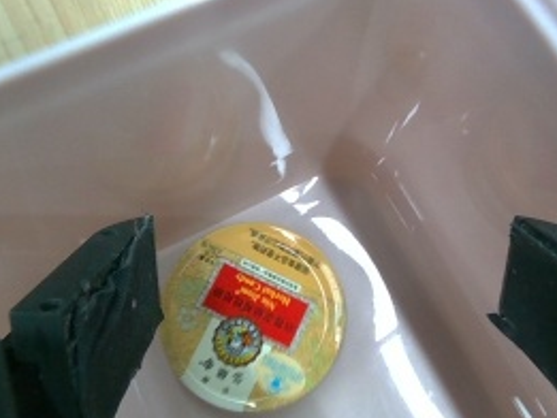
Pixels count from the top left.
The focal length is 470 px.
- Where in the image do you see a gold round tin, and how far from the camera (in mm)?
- (252, 316), 170 mm
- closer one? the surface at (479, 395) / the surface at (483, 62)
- The surface at (483, 62) sits closer.
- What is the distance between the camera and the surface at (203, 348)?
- It's roughly 169 mm from the lens.
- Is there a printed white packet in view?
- no
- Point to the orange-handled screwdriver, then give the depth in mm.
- I can't see the orange-handled screwdriver here.
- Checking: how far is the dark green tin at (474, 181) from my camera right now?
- I can't see the dark green tin here.
